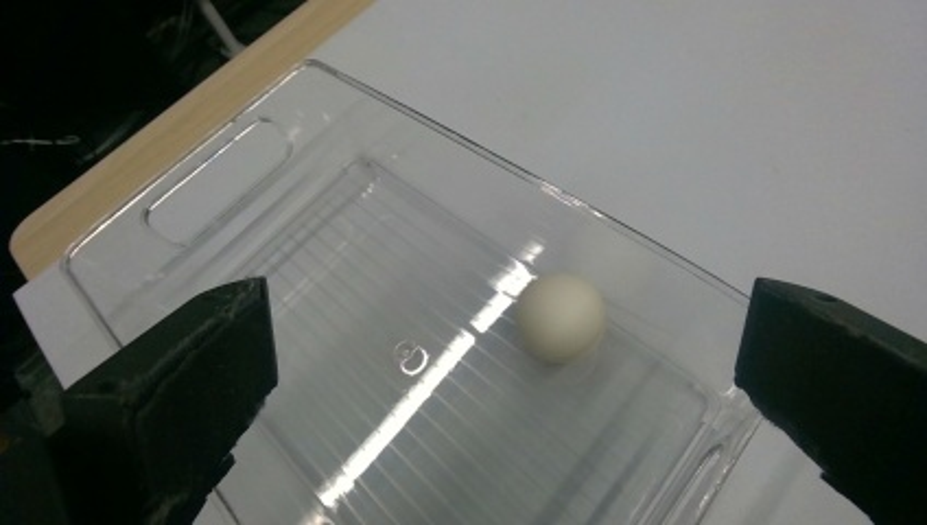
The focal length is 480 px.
<question>How far back from the lens is the white ball?</question>
<answer>8in</answer>
<question>Give me the range from the camera to the tray.</question>
<answer>9in</answer>
<question>Tell me if the white ball is wider than 0.99in.</question>
<answer>Yes</answer>
